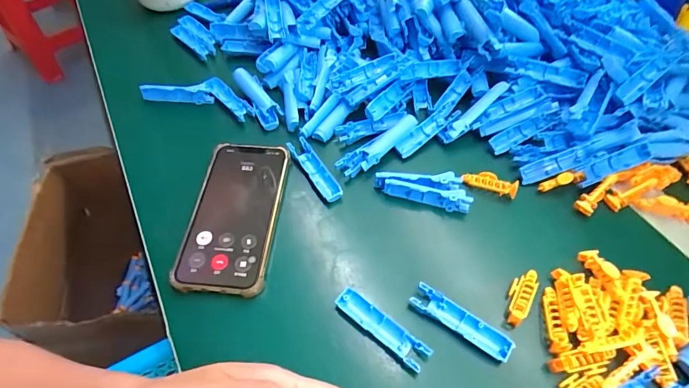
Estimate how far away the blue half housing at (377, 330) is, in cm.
29.4
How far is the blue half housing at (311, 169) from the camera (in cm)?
37.9
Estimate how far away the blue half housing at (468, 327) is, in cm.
29.5
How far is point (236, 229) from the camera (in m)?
0.346
